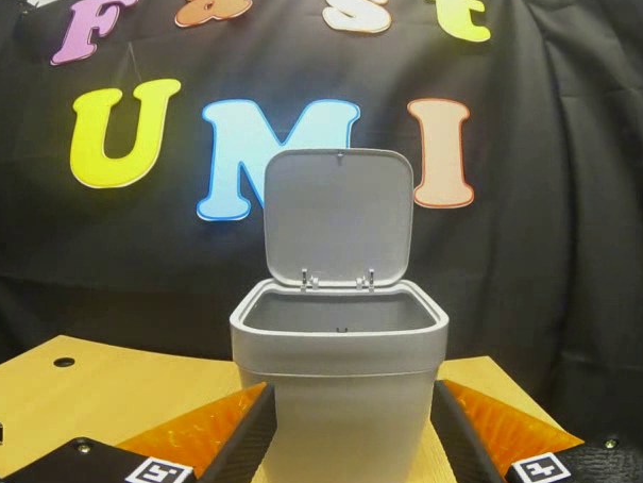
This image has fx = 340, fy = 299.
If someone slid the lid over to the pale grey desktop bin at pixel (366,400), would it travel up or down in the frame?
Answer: down
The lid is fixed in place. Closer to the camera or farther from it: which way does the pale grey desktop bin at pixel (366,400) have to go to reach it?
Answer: farther
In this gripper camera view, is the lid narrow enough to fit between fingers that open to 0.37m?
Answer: yes
